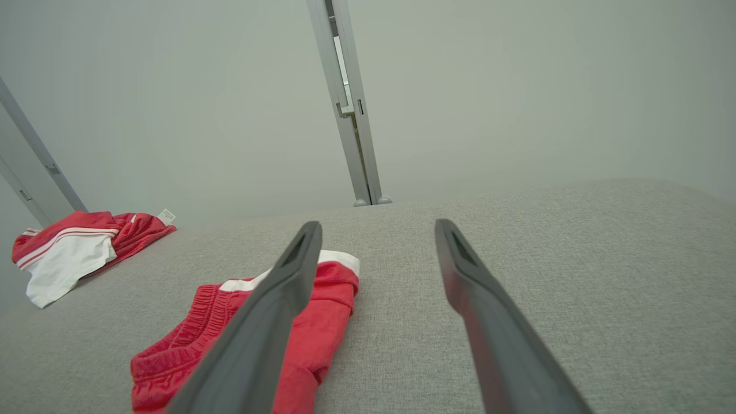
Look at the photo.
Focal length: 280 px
Next: the surface at x=581, y=352 or the surface at x=479, y=295, which is closer to the camera?
A. the surface at x=479, y=295
B. the surface at x=581, y=352
Answer: A.
I need the actual distance from the surface at x=309, y=268 to the surface at x=362, y=363, not the on-screen one.
A. 17.0 centimetres
B. 35.5 centimetres
Answer: A.
Distance between the surface at x=589, y=105 and the surface at x=325, y=40 please
A. 36.6 centimetres
B. 60.0 centimetres
Answer: B.
